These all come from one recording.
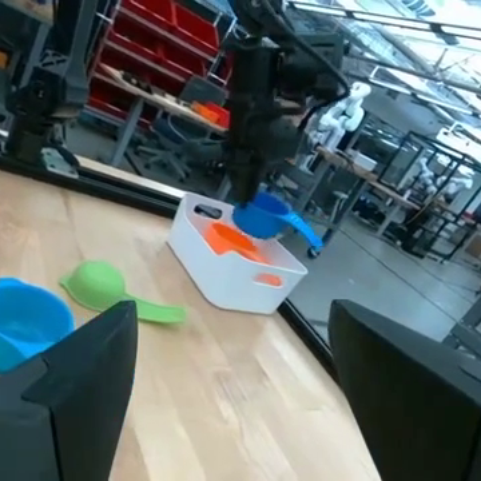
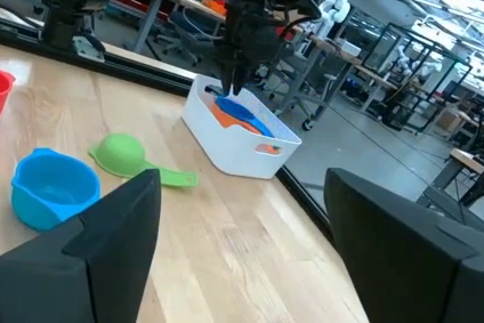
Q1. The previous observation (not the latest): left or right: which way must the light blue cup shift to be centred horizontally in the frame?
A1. right

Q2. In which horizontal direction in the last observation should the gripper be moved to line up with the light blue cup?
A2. left

